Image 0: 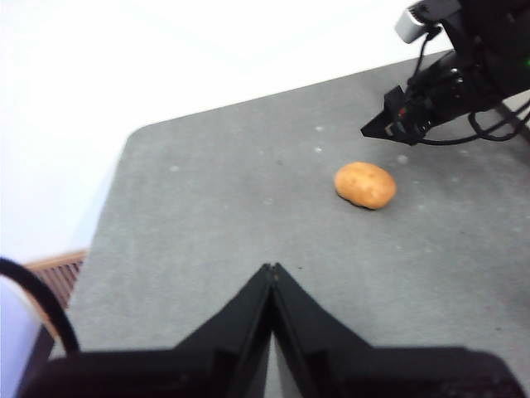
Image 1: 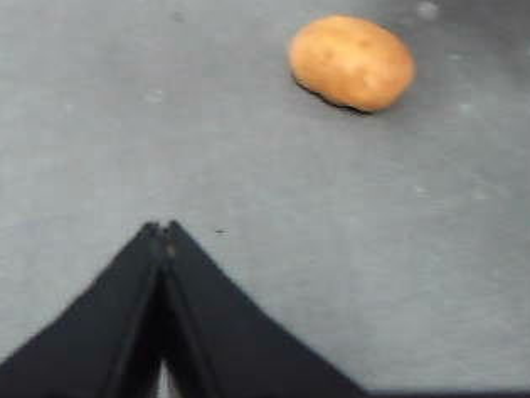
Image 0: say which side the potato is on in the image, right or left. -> Right.
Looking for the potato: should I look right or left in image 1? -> Right.
